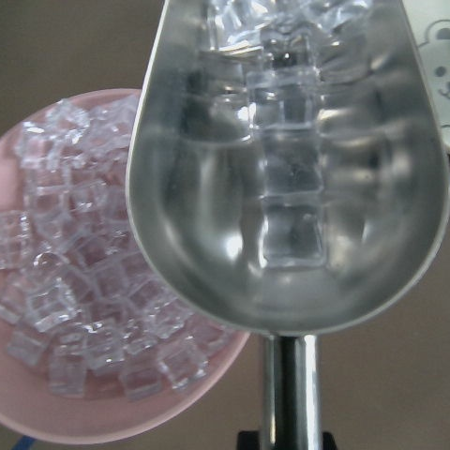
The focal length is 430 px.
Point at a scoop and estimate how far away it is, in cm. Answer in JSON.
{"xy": [290, 224], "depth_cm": 14.2}
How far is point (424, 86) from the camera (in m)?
0.151
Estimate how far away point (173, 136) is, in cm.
14.8
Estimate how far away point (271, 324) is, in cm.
12.2
